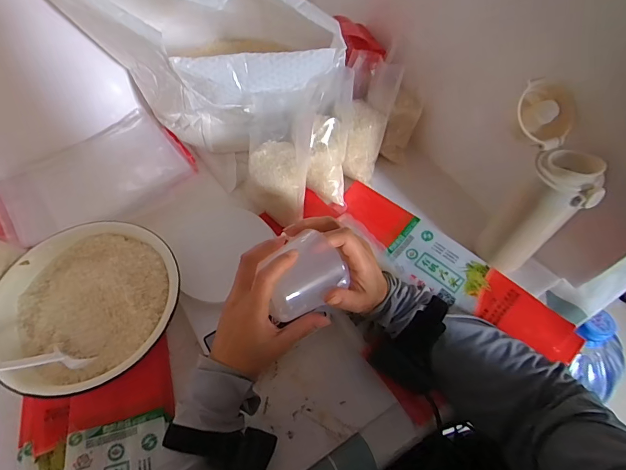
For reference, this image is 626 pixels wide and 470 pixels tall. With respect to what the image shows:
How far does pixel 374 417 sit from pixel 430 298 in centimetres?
14.9

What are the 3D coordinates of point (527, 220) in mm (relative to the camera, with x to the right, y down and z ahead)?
(245, -17, 457)

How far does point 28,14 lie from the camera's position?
1.817ft

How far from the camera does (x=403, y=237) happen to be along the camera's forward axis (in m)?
0.543

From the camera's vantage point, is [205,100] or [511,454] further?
[205,100]

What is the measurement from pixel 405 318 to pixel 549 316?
0.674 ft

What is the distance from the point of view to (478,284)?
0.508 metres

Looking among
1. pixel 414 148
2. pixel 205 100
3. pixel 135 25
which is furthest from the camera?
pixel 414 148

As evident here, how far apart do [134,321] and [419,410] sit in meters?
0.333

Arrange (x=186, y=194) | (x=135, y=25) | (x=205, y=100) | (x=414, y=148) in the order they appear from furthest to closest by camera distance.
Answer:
(x=414, y=148)
(x=186, y=194)
(x=205, y=100)
(x=135, y=25)

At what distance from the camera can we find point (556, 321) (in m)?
0.493

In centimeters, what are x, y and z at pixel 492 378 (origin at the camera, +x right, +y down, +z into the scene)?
(18.7, 15.0, 41.5)

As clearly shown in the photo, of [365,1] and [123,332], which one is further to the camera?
[365,1]

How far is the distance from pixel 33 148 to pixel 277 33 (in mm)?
434

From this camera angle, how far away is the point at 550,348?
1.563 feet

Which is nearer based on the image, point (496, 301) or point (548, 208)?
point (548, 208)

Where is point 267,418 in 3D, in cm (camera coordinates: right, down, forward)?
(-5.1, 20.4, 42.6)

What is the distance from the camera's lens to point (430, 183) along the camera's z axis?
0.655 meters

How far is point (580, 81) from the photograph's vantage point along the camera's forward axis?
45.2cm

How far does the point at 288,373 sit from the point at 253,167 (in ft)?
0.858

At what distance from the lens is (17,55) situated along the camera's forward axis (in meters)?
0.559

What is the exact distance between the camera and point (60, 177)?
578 mm

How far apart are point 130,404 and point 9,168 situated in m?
0.434
